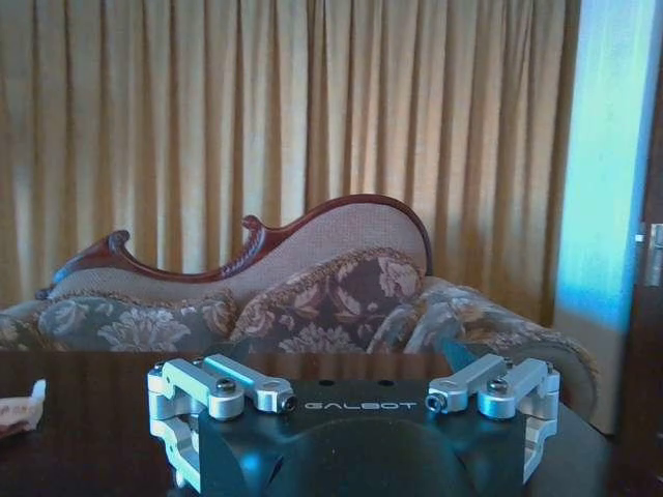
From the viewpoint of this photo, the paper scrap @ 22,410 is 0.40 meters away.
Of the point at 349,295 and the tabletop @ 103,435, the camera is farther from the point at 349,295.
Measured point to point, the tabletop @ 103,435 and the point at 204,122 are 2.05 meters apart.
The camera sees the point at 204,122 at a depth of 2.20 meters.
In this image, the depth of the point at 29,162 is roughly 2.15 meters.
Measured in 3D, the distance from the point at 356,83 to the paper scrap @ 22,410 is 2.24 meters.
Relative to the point at 88,254, the point at 257,21 is further back by 0.45 meters.
Between the point at 356,83 and the point at 162,473, the one that lies farther from the camera is the point at 356,83.
